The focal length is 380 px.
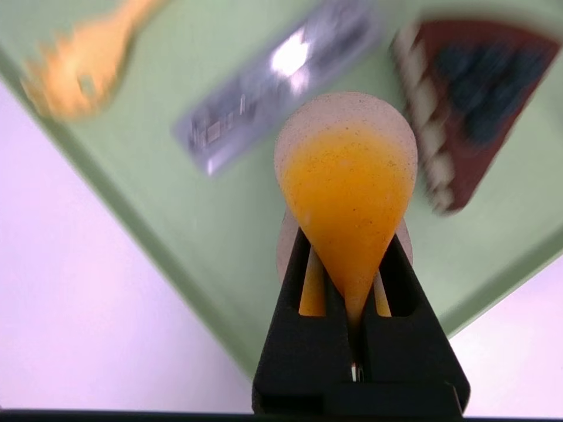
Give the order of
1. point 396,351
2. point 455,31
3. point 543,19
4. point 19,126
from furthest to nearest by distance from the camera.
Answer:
point 19,126 → point 543,19 → point 455,31 → point 396,351

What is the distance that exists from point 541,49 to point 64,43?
0.773 ft

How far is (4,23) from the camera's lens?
0.223m

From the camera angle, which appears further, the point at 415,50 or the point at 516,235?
the point at 516,235

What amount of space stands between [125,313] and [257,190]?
109mm

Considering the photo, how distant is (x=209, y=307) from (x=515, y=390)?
0.625 ft

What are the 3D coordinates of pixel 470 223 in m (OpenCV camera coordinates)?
(0.109, 0.007, 0.212)

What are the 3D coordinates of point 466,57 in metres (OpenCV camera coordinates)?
(0.081, -0.067, 0.161)

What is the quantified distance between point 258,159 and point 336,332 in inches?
6.25

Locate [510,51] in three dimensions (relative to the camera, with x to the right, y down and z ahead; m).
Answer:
(0.100, -0.069, 0.158)

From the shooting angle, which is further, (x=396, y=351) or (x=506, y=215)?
(x=506, y=215)

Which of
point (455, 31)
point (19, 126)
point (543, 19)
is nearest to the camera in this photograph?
point (455, 31)

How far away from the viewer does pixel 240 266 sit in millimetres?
224

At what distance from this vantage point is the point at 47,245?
0.234 metres

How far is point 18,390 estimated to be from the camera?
243 mm

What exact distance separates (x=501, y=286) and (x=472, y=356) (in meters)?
0.047

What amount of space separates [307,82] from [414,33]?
0.207 feet

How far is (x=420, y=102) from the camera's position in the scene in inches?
7.15

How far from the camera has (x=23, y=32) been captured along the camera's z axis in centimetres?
22.3

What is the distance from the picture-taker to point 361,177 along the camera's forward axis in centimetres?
7.8

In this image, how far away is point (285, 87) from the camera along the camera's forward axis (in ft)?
0.692

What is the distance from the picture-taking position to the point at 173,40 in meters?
0.217
